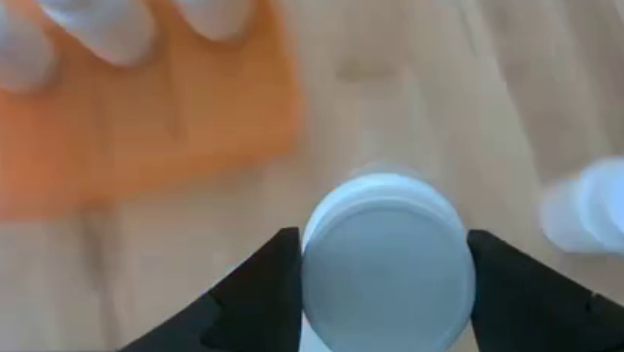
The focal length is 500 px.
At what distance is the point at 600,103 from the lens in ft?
0.884

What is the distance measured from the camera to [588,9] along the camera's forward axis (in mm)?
281

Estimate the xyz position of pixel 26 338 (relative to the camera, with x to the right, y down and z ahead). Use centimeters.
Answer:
(-14.8, 8.5, 26.5)

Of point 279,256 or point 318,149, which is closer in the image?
point 279,256

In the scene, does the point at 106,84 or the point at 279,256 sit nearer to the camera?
the point at 279,256

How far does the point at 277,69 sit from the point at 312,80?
2.1 centimetres

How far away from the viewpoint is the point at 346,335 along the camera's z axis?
9.8 centimetres

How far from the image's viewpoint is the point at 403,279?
0.316 ft

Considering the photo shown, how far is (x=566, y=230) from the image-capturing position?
231 millimetres

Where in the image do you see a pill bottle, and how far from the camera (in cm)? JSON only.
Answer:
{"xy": [389, 273], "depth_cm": 9.7}

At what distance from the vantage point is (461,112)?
0.273 meters

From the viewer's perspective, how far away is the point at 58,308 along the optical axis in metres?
0.267

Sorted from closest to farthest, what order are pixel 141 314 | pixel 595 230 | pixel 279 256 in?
1. pixel 279 256
2. pixel 595 230
3. pixel 141 314

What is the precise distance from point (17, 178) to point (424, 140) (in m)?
0.226

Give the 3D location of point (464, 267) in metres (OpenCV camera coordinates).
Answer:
(0.029, 0.018, 0.094)

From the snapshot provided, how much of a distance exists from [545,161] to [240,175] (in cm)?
16.6

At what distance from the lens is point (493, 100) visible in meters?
0.271
